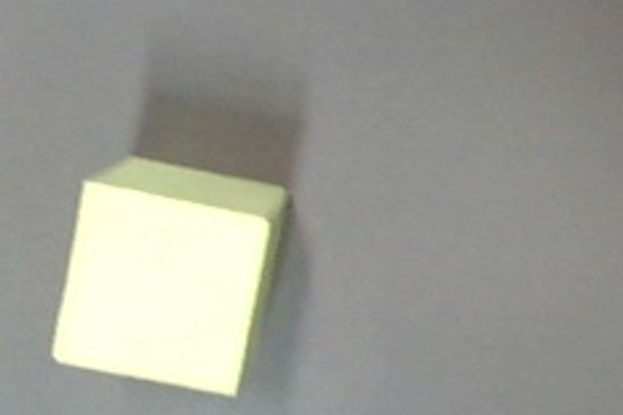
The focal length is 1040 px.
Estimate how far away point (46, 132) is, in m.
0.388
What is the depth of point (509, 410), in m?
0.411
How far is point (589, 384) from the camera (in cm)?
41.3
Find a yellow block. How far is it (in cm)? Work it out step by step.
Location: (172, 258)
Opposite edges: (71, 254), (265, 295)
Span in the image = sqrt((265 - 71)**2 + (295 - 254)**2) = 198 px
True span ~ 6.3 cm
Distance = focal length * true span / span in the image = 1040 * 6.3 / 198 = 33.1 cm
